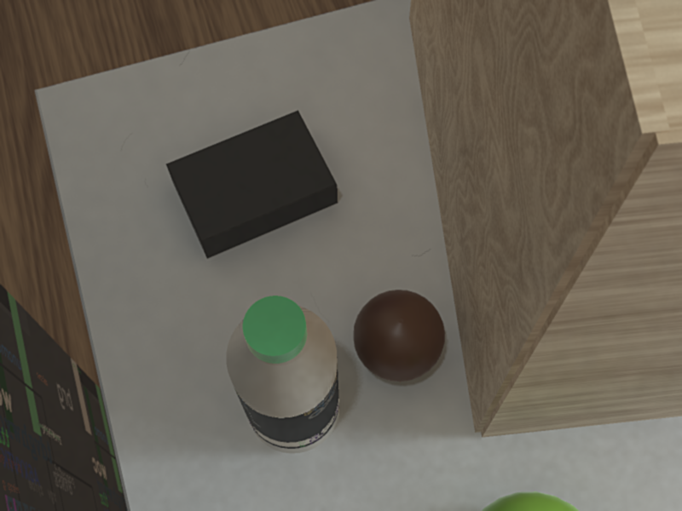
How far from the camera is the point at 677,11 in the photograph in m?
0.269

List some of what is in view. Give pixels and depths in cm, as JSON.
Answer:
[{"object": "ball", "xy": [399, 335], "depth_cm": 56.5}]

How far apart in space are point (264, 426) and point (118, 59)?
48.94 inches

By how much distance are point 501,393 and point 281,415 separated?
0.117 metres

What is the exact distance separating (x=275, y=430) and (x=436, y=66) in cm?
24.7

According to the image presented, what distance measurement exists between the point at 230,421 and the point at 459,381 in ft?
0.483

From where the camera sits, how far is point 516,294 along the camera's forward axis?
43.4cm

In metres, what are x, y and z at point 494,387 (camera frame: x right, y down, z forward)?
(0.082, 0.071, 0.515)

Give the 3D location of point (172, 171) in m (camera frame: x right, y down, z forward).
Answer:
(-0.112, -0.056, 0.638)

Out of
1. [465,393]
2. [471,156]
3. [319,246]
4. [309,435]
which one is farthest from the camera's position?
[319,246]

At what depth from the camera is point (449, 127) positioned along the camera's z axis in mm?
577

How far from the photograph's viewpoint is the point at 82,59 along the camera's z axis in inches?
64.99

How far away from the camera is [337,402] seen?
1.848 feet

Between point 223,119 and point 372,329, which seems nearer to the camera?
point 372,329

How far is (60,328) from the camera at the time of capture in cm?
146.5

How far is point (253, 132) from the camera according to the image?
0.648m

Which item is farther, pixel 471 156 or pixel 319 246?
pixel 319 246

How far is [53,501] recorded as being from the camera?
0.941 m
